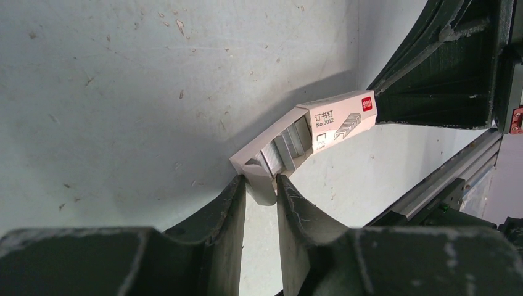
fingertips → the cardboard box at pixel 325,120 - 5 centimeters
